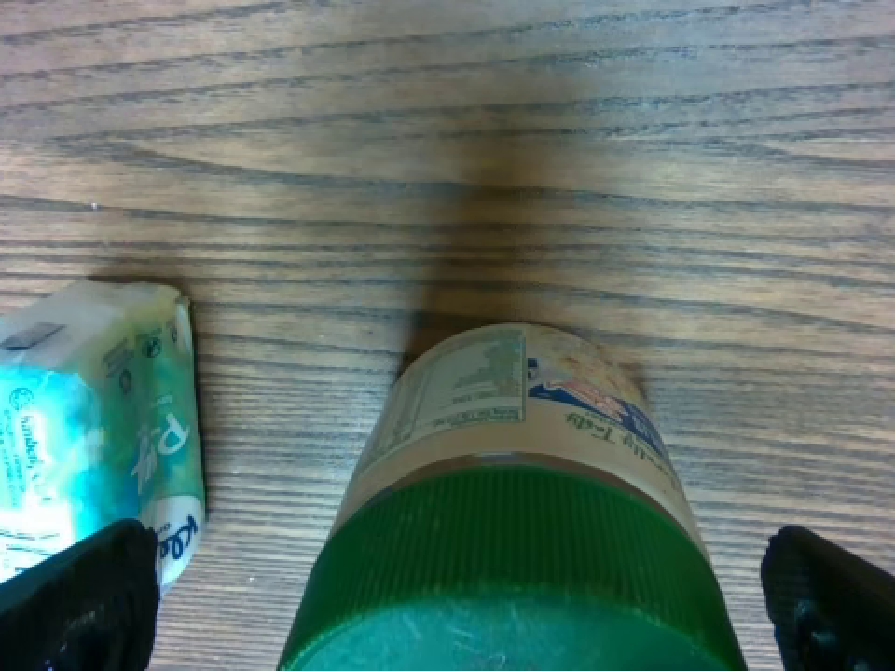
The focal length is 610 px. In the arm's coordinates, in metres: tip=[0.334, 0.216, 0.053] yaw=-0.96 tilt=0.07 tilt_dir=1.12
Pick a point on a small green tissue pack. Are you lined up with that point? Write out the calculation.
Small green tissue pack: pixel (64, 418)
Going straight down, the gripper lands at: (484, 386)
Gap right in the picture ~ -0.072 m
Gap up in the picture ~ 0.015 m (measured in the arm's xy plane; from this camera angle, the point appears below the landing spot)
Picture right, in the arm's axes = (cos(yaw), sin(yaw)) = (cos(-0.96), sin(-0.96)) = (0.574, -0.819)
Picture up, in the arm's axes = (-sin(yaw), cos(yaw)) = (0.819, 0.574)
Move = gap right * picture right + gap up * picture up = -0.072 * (0.574, -0.819) + 0.015 * (0.819, 0.574) = (-0.029, 0.068) m
Goal = tip + move = (0.334, 0.216) + (-0.029, 0.068) = (0.305, 0.284) m
Length of the move = sqrt((-0.029)**2 + 0.068**2) = 0.074 m
Lined up (within 0.02 m)? 0.074 >= 0.02, so no
